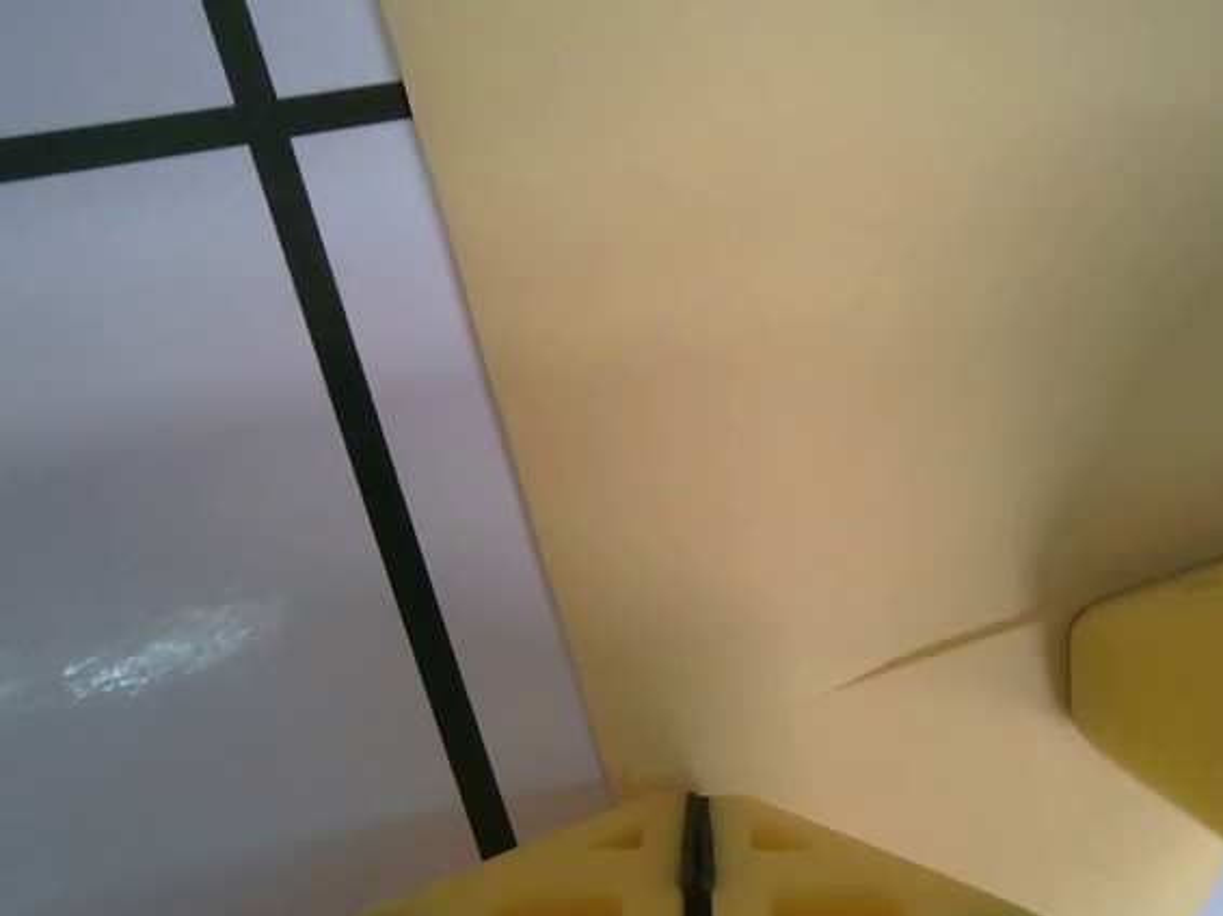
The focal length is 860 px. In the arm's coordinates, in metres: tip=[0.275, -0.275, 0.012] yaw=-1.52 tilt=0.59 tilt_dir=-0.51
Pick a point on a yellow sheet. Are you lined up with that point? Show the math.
Yellow sheet: at (899, 335)
Spot straight below the gripper: (687, 822)
Error right in the picture ≈ 0.028 m
Error up in the picture ≈ 0.058 m
Picture right, in the arm's axes = (cos(yaw), sin(yaw)) = (cos(-1.52), sin(-1.52)) = (0.051, -0.999)
Picture up, in the arm's axes = (-sin(yaw), cos(yaw)) = (0.999, 0.051)
Move = error right * picture right + error up * picture up = 0.028 * (0.051, -0.999) + 0.058 * (0.999, 0.051) = (0.059, -0.025) m
Goal = tip + move = (0.275, -0.275) + (0.059, -0.025) = (0.334, -0.300) m
Length of the move = sqrt(0.059^2 + (-0.025)^2) = 0.064 m
Lined up (within 0.02 m)? 0.064 >= 0.02, so no
